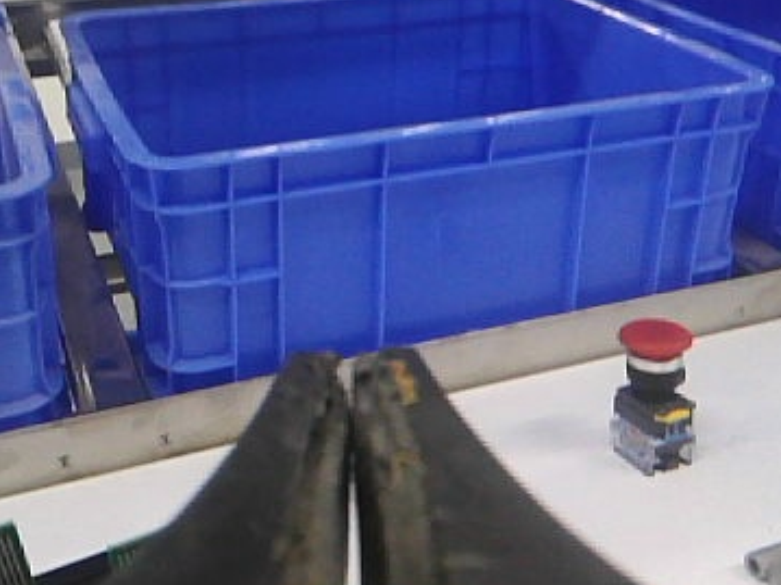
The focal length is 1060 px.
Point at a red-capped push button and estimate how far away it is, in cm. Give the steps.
Position in the image: (655, 340)
Endpoints: (621, 340), (692, 340)
Size in the image = 692 - 621 = 71 px
True size ≈ 3.8 cm
Depth = focal length * true size / size in the image = 1060 * 3.8 / 71 = 56.7 cm
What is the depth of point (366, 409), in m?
0.109
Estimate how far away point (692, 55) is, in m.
0.768
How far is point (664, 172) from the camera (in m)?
0.697
